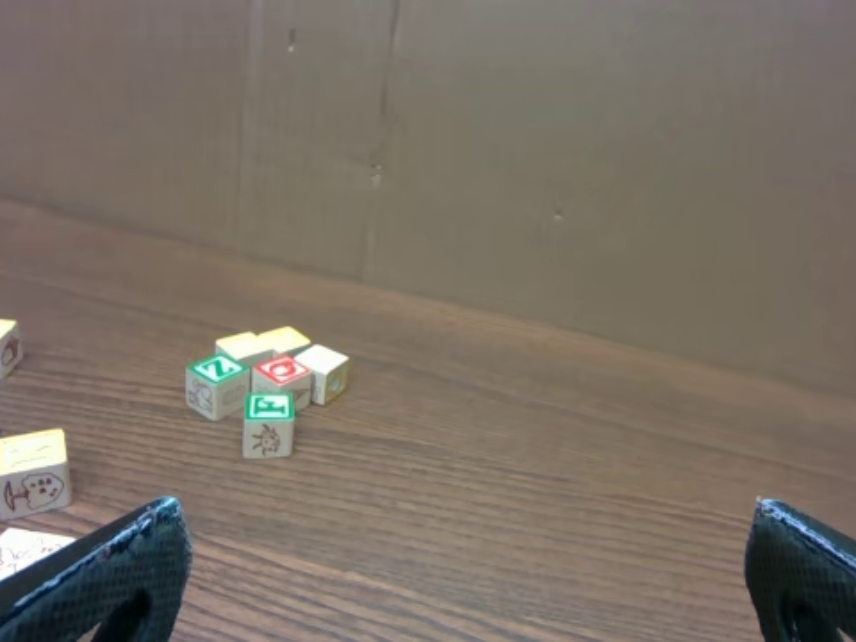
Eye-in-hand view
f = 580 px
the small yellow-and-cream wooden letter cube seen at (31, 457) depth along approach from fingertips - 0.165 meters
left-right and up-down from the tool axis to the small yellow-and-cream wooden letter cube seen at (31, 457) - left: 0.224 meters and down: 0.116 meters
